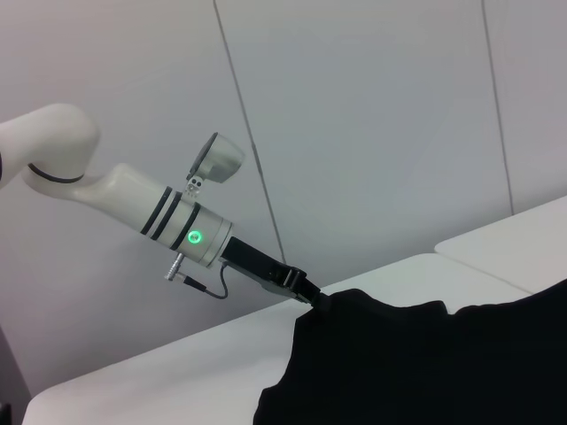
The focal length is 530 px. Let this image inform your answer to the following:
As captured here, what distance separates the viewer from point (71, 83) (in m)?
0.681

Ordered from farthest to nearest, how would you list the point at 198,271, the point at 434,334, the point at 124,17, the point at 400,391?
the point at 198,271
the point at 124,17
the point at 434,334
the point at 400,391

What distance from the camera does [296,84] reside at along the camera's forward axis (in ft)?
2.471

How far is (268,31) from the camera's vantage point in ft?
2.381

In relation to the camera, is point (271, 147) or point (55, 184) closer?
point (55, 184)

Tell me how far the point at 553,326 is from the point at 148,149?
20.72 inches

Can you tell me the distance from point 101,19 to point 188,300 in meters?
0.393

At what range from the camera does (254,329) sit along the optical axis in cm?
70.2

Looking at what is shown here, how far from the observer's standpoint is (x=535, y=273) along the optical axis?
65.5 cm

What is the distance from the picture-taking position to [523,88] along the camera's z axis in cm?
84.4

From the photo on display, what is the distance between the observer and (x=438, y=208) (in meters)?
0.856

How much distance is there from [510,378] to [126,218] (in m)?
0.379

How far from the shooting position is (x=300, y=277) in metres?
0.588

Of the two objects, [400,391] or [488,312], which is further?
[488,312]

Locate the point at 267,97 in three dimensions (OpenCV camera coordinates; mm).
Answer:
(-29, -162, 748)

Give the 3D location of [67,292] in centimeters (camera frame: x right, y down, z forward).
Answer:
(-30.0, 10.7, 73.6)

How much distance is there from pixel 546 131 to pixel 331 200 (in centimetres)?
37.3

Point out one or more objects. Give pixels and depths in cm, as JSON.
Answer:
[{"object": "shirt", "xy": [416, 363], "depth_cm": 52.2}]
